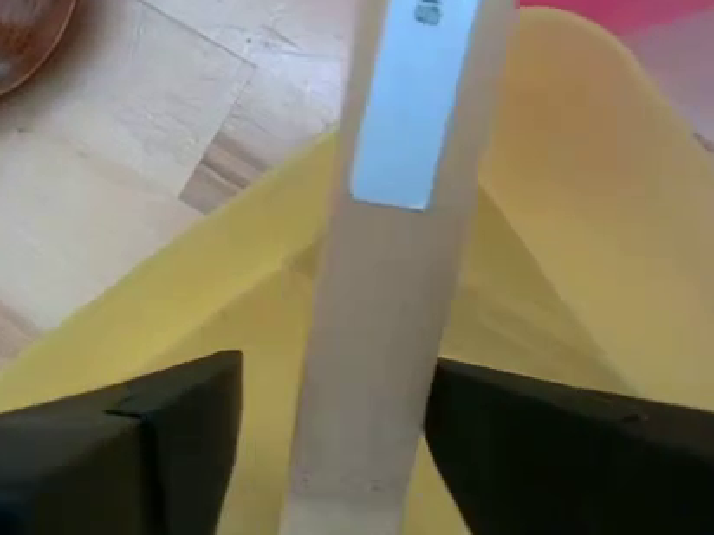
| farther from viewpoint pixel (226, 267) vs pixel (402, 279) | pixel (226, 267) |
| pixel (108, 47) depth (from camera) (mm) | 155 |
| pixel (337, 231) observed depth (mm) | 91 |
